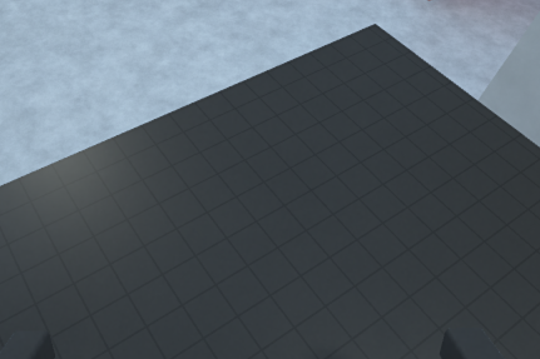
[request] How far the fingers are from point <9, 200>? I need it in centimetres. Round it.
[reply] 13
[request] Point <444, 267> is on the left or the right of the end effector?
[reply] right
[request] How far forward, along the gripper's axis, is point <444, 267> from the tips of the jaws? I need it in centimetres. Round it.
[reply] 6
